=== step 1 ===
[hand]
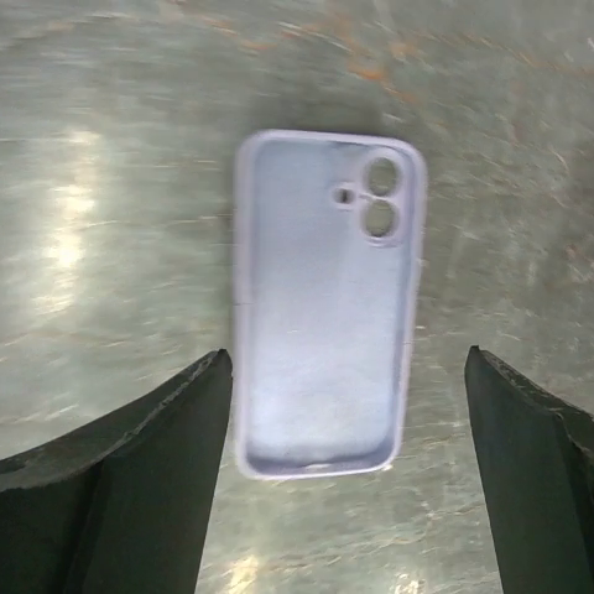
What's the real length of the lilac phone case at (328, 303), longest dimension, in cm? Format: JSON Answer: {"estimate_cm": 16.0}
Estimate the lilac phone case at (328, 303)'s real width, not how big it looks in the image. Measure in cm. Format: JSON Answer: {"estimate_cm": 8.3}
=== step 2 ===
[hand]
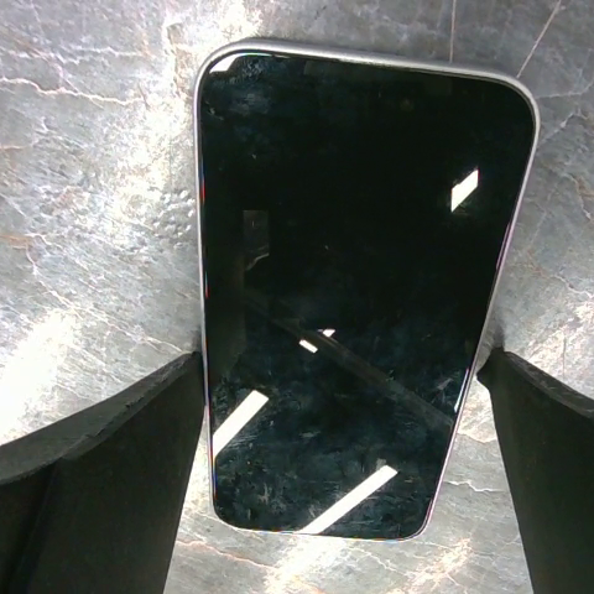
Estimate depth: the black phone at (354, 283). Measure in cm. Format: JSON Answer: {"estimate_cm": 13.2}
